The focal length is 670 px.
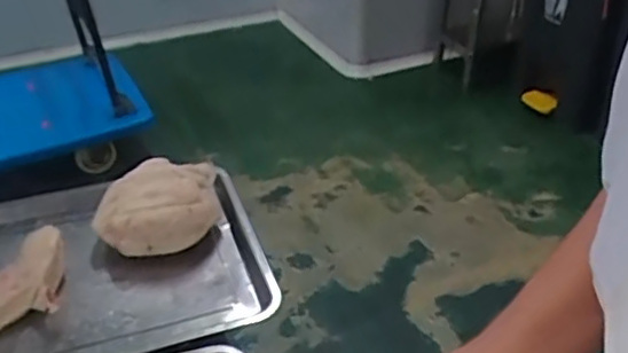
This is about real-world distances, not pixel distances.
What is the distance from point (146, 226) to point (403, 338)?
115.3cm

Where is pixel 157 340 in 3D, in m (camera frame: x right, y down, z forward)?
(-0.174, 0.182, 0.744)

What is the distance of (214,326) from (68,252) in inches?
10.59

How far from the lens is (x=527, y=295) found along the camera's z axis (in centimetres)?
43.0

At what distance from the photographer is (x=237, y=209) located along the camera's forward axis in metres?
0.949

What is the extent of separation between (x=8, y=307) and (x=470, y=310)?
140.2 cm

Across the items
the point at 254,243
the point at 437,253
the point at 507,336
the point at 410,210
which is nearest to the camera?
the point at 507,336

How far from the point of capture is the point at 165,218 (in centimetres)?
85.2

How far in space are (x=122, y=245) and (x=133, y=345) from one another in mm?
166

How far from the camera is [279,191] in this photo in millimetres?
2510

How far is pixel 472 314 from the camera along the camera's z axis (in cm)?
188.7

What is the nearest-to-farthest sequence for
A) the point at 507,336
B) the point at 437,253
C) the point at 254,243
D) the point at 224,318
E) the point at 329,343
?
the point at 507,336
the point at 224,318
the point at 254,243
the point at 329,343
the point at 437,253

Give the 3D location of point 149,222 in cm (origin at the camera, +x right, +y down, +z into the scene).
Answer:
(-20.8, 5.9, 85.0)

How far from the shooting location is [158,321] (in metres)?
0.780

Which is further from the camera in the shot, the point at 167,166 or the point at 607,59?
the point at 607,59

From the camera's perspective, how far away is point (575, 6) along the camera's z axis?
2.550m

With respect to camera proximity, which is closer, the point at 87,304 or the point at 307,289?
the point at 87,304

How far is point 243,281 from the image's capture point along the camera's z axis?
83.3cm

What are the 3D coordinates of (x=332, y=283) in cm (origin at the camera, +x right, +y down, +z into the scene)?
(5.8, 33.1, 207.0)

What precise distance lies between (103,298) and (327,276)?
51.93 inches

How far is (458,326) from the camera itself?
1.864m

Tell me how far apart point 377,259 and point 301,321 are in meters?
0.373

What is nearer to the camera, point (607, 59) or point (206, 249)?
point (206, 249)
